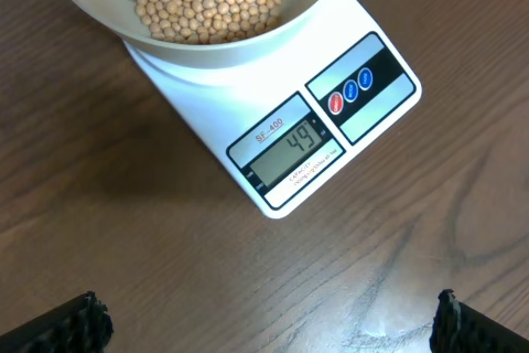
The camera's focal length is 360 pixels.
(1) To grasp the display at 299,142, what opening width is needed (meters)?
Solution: 0.019 meters
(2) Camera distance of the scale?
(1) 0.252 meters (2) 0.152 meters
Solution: (1) 0.252 meters
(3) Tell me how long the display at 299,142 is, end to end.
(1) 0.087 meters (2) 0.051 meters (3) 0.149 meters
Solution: (2) 0.051 meters
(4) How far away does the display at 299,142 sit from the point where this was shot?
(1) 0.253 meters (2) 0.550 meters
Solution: (1) 0.253 meters
